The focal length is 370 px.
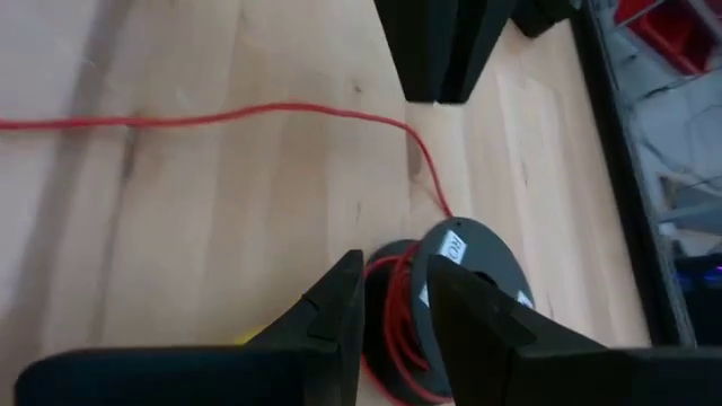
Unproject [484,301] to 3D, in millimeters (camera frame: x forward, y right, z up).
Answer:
(74, 25, -20)

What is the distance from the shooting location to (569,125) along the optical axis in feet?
0.981

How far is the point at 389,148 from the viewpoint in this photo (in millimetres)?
177

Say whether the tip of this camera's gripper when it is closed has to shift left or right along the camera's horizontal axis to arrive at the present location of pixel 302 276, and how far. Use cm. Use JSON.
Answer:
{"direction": "left", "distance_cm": 3.2}

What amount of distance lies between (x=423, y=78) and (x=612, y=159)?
291 mm

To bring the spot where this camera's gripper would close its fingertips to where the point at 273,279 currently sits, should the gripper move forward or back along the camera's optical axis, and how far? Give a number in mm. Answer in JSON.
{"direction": "forward", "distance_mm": 18}

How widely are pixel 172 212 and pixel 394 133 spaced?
0.353 ft

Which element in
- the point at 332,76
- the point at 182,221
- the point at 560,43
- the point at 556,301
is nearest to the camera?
the point at 182,221

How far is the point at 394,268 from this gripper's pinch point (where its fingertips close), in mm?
33

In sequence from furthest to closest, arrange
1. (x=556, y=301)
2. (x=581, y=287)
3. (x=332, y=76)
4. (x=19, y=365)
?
(x=581, y=287) → (x=556, y=301) → (x=332, y=76) → (x=19, y=365)

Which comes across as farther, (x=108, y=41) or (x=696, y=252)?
(x=696, y=252)

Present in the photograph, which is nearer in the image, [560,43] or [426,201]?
[426,201]

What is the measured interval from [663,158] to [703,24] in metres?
0.937

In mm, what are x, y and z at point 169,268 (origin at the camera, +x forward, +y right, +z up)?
(111, -59, -19)

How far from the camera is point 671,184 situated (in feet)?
8.887

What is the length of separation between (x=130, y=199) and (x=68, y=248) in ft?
0.067

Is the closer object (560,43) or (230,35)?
(230,35)

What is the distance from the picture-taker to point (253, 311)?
12.1cm

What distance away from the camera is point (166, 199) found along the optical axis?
116 millimetres

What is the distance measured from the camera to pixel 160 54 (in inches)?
5.03

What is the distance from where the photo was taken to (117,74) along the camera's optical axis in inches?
4.65

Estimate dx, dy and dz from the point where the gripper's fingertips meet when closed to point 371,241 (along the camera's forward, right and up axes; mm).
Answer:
(46, -7, 3)

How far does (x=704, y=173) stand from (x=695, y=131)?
0.400 m

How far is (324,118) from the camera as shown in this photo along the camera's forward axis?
16.0cm

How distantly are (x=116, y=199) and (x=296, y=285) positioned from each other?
0.063 metres

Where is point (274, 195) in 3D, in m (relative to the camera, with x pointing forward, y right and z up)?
(0.137, -0.033, 0.004)

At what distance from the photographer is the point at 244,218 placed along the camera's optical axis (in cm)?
12.8
